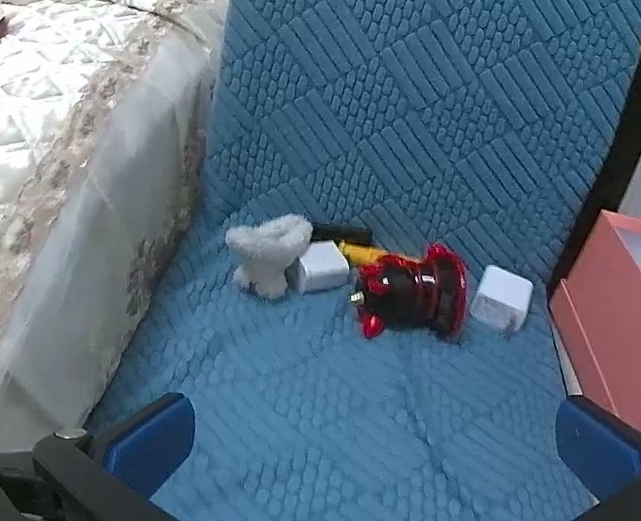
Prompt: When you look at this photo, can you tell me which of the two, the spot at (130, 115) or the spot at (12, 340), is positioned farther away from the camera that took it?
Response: The spot at (130, 115).

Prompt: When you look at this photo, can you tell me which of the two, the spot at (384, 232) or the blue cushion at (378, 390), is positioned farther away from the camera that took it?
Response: The spot at (384, 232).

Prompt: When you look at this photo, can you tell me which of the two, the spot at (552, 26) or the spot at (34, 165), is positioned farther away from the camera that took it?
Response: The spot at (552, 26).

